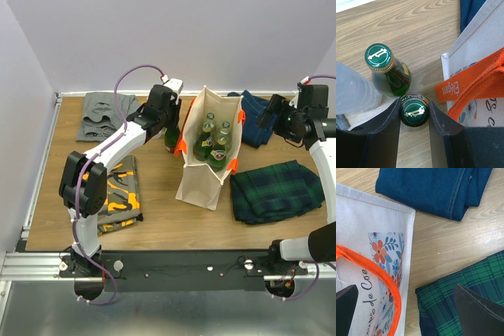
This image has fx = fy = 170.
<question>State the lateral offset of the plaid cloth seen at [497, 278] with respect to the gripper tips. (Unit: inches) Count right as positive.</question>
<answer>+6.7</answer>
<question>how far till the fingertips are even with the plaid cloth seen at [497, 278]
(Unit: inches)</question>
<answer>4.2</answer>
